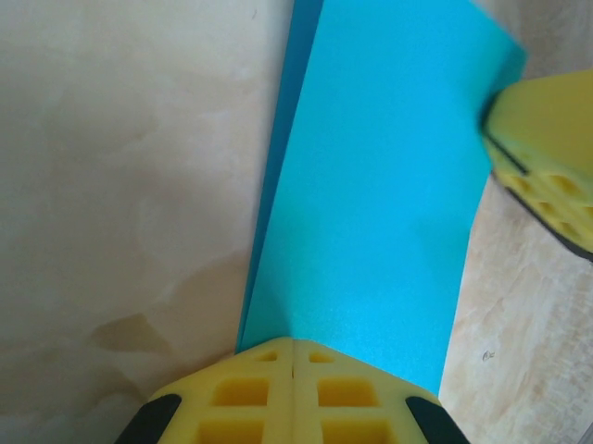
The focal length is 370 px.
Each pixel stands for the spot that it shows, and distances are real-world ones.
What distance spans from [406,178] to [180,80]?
0.070m

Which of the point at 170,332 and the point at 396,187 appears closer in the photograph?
the point at 170,332

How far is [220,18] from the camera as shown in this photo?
6.6 cm

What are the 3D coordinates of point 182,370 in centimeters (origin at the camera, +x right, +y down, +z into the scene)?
(-2.3, 3.1, 7.7)

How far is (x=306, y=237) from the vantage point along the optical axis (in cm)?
8.9

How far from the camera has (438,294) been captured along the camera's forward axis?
0.132 meters

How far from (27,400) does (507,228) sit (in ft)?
0.582

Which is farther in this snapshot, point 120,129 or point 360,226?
point 360,226

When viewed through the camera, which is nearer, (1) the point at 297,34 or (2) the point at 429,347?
(1) the point at 297,34

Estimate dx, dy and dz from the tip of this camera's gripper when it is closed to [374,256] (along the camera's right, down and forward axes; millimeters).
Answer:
(24, -25, 12)

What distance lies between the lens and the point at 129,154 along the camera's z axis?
6.2 cm

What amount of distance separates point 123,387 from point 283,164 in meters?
0.055

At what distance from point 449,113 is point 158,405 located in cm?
11.0

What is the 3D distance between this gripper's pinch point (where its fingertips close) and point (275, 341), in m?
0.010

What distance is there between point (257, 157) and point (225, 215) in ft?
0.045

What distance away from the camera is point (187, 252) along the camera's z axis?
0.072m

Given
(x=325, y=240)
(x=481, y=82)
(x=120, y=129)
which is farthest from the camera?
(x=481, y=82)

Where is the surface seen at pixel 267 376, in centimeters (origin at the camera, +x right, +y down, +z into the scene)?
(-0.5, 3.0, 7.2)

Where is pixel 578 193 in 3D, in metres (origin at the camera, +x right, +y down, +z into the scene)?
(0.082, -0.009, 0.102)

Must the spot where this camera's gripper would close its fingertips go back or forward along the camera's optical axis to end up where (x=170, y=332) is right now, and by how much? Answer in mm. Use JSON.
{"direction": "back", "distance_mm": 20}

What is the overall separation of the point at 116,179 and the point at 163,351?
0.036 metres

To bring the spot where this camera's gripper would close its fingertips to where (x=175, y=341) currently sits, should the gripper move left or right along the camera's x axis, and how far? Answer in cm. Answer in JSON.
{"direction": "left", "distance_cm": 2.4}

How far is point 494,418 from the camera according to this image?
210mm

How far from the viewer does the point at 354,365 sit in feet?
0.248

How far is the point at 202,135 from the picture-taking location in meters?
0.069

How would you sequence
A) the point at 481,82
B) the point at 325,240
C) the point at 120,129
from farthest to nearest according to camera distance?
1. the point at 481,82
2. the point at 325,240
3. the point at 120,129

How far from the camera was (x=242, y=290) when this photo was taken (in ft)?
0.270
